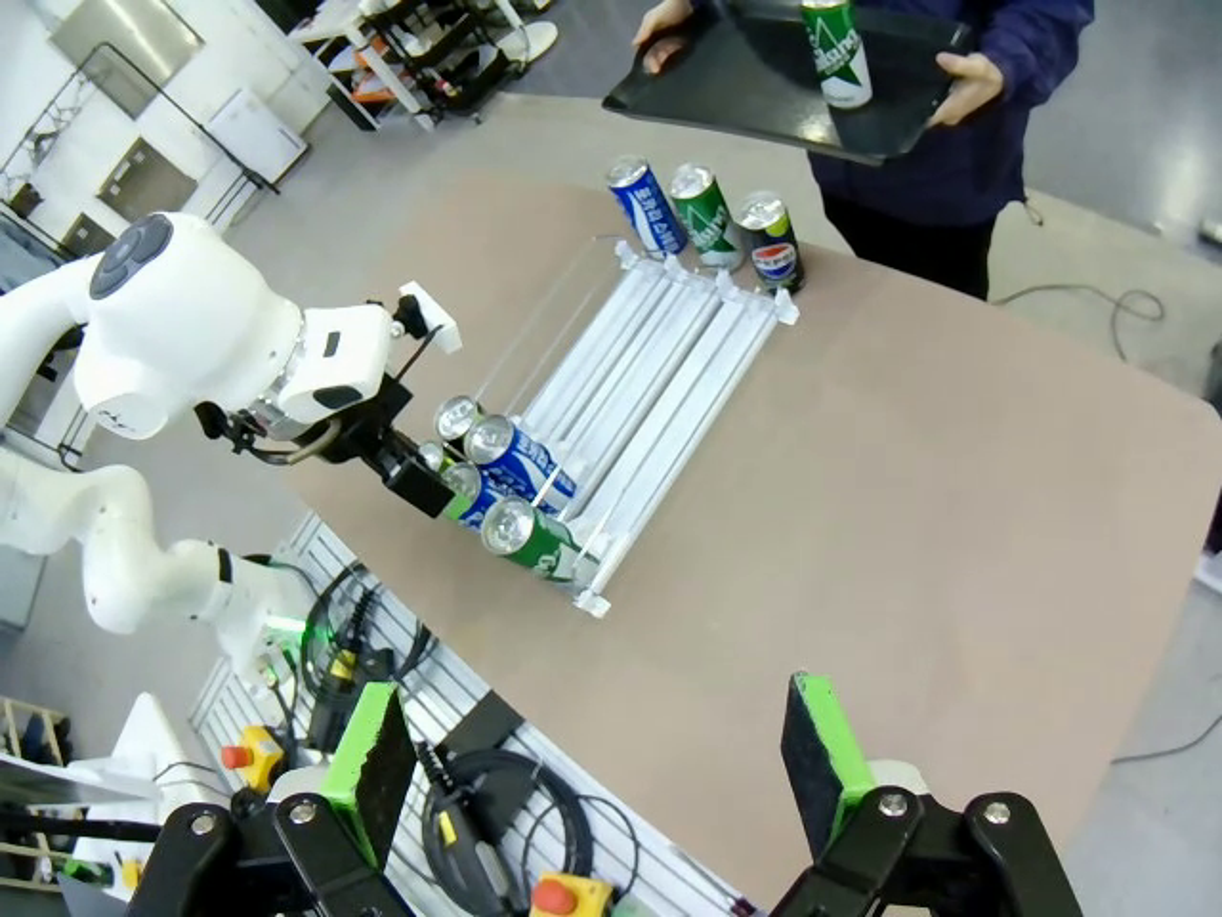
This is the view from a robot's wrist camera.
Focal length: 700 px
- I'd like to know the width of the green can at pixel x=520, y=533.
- The green can at pixel x=520, y=533 is roughly 0.048 m across.
